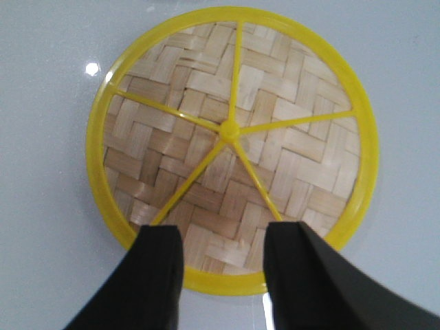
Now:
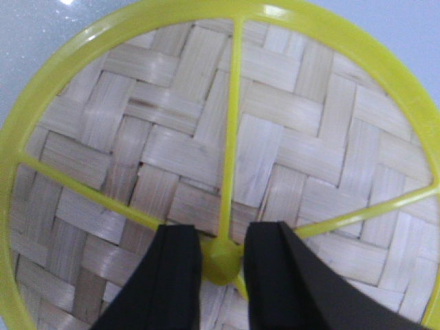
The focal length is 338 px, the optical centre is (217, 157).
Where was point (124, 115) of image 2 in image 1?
[177, 65]
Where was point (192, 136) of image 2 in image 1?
[214, 74]
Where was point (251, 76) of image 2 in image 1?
[246, 47]
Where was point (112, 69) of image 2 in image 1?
[170, 44]
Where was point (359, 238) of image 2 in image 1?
[307, 133]
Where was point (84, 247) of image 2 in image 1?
[150, 136]
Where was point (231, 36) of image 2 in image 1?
[235, 29]
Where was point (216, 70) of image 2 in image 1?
[228, 44]
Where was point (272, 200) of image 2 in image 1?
[257, 107]
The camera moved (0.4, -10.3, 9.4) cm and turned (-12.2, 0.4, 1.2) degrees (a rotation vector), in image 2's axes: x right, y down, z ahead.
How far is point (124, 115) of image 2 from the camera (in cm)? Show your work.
Match in image 1: (177, 65)
Lens distortion: small
With the camera's turn undone = (177, 65) rotated by (12.2, -0.4, -1.2) degrees = (168, -18)
Shift in y = -18 - 115 = -133 px
Pixels from centre = -18 - 157 = -175 px
Depth = (focal length * move down - pixels from centre * move ahead) / shift = (338 * (-10.3) - (-175) * 9.4) / (-133) = (-3481.4 - (-1645)) / (-133) = -1836.4 / (-133) = 13.8 cm
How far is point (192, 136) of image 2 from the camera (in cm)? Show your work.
Match in image 1: (214, 74)
Lens distortion: small
With the camera's turn undone = (214, 74) rotated by (12.2, -0.4, -1.2) degrees = (209, -8)
Shift in y = -8 - 136 = -144 px
Pixels from centre = -8 - 157 = -165 px
Depth = (focal length * move down - pixels from centre * move ahead) / shift = (338 * (-10.3) - (-165) * 9.4) / (-144) = (-3481.4 - (-1551)) / (-144) = -1930.4 / (-144) = 13.4 cm
